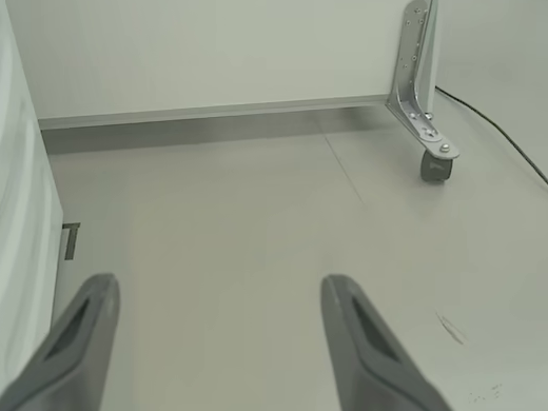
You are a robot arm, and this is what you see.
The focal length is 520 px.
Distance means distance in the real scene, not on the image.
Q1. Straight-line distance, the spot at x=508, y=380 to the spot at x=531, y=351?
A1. Best guess: 2.3 inches.

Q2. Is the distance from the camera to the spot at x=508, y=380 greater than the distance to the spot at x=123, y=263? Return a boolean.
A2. False

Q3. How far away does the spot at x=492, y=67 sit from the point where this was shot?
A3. The depth is 53.2 inches.

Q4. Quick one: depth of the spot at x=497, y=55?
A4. Its depth is about 56.2 inches.

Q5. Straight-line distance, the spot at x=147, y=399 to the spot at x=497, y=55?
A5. That's roughly 50.1 inches.

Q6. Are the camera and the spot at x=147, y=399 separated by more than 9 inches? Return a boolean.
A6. True

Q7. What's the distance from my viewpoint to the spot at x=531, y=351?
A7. Looks like 24.1 inches.

